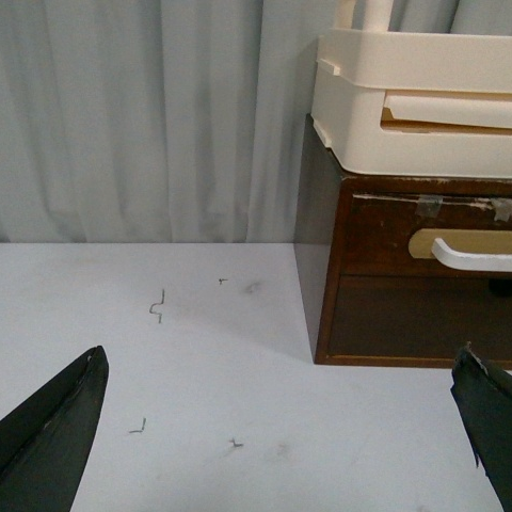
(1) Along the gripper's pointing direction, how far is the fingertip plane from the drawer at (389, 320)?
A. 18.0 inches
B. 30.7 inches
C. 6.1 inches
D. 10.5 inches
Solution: D
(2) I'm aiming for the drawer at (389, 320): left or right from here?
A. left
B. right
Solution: B
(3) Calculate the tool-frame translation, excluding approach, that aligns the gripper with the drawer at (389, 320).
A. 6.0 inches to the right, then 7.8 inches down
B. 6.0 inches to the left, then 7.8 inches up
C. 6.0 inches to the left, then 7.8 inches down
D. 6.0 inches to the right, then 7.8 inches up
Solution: A
